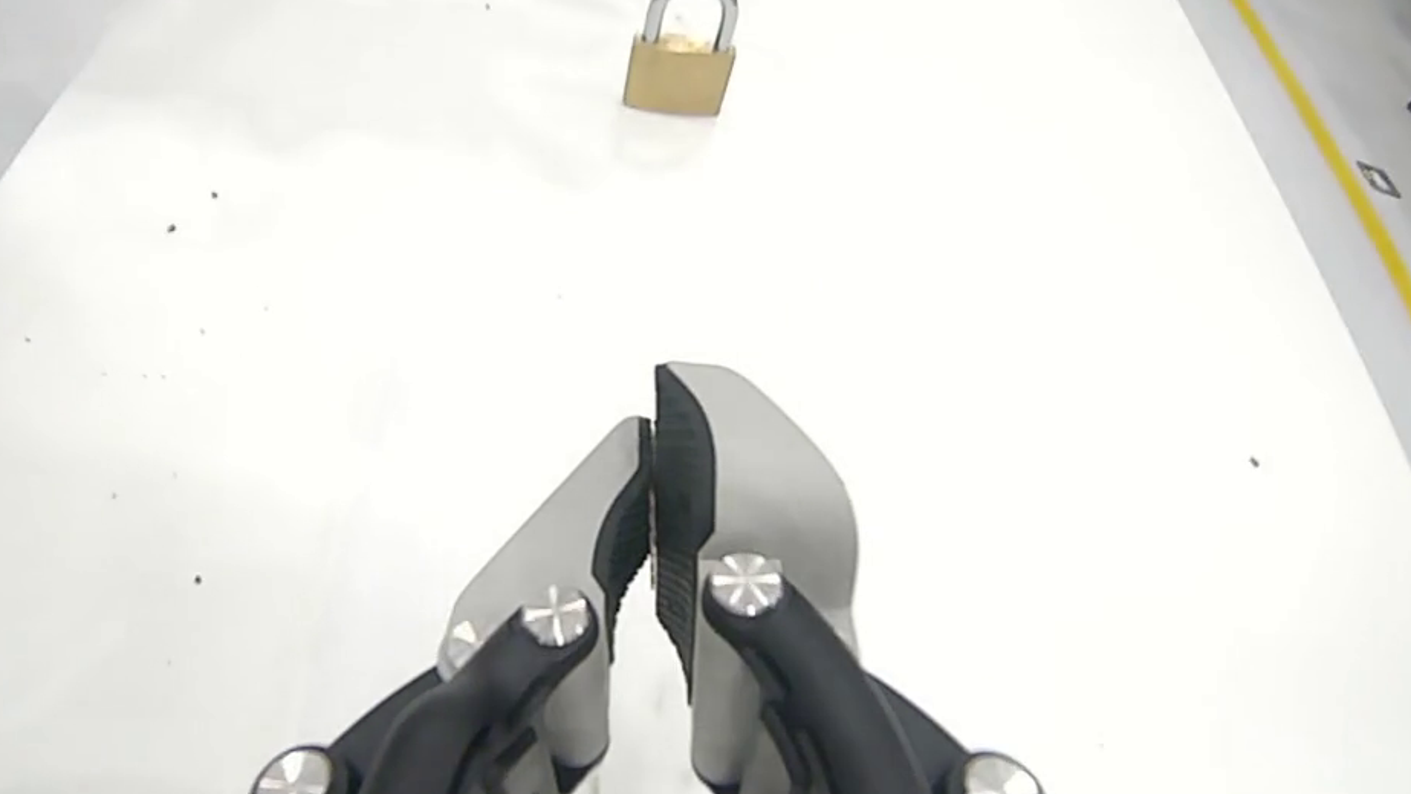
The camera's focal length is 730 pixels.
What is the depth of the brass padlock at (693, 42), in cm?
31.4
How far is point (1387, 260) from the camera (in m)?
1.702
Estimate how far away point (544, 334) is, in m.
0.258
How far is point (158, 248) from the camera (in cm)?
25.1
